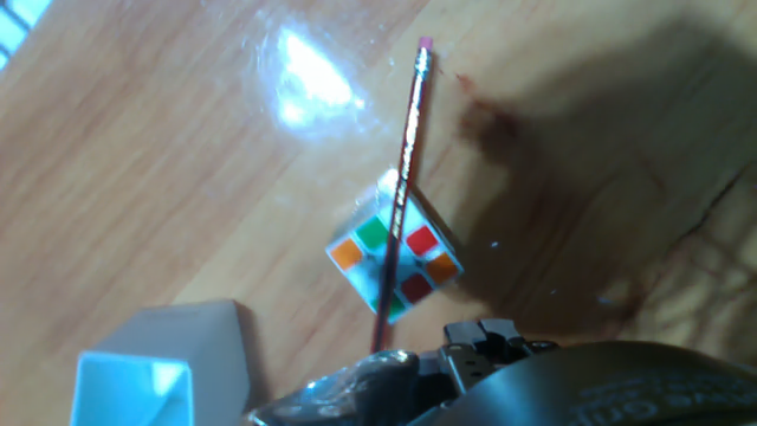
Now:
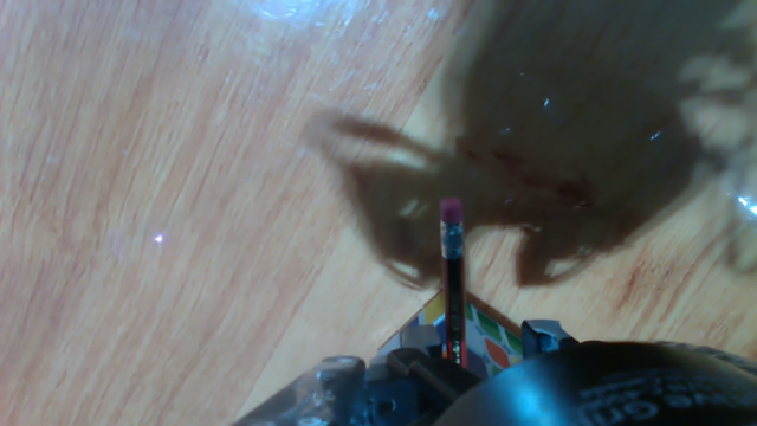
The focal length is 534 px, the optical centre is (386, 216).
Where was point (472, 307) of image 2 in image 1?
[417, 201]
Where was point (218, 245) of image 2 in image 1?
[241, 97]
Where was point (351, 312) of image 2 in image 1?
[324, 185]
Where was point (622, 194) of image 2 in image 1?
[539, 130]
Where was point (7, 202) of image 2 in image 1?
[98, 22]
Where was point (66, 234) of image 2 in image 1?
[131, 59]
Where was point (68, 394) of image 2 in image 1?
[63, 208]
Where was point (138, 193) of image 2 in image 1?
[199, 40]
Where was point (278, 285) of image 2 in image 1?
[274, 145]
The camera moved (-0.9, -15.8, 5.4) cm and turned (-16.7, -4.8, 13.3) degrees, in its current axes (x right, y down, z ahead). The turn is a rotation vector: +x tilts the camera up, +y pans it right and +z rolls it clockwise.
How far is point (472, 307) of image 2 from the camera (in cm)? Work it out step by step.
Match in image 1: (417, 201)
Lens distortion: small
Corrected for the turn = (417, 201) rotated by (16.7, 4.8, -13.3) degrees = (442, 27)
Parallax in y = 27 - 307 = -280 px
Pixels from centre = 27 - 216 = -189 px
Depth = (focal length · move down - pixels from centre · move ahead) / parallax = (534 · (-15.8) - (-189) · 5.4) / (-280) = (-8437.2 - (-1020.6)) / (-280) = -7416.6 / (-280) = 26.5 cm
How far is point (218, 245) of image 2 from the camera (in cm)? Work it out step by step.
Match in image 1: (241, 97)
Lens distortion: small
Corrected for the turn = (241, 97) rotated by (16.7, 4.8, -13.3) degrees = (231, -40)
Parallax in y = -40 - 245 = -285 px
Pixels from centre = -40 - 216 = -256 px
Depth = (focal length · move down - pixels from centre · move ahead) / parallax = (534 · (-15.8) - (-256) · 5.4) / (-285) = (-8437.2 - (-1382.4)) / (-285) = -7054.8 / (-285) = 24.8 cm
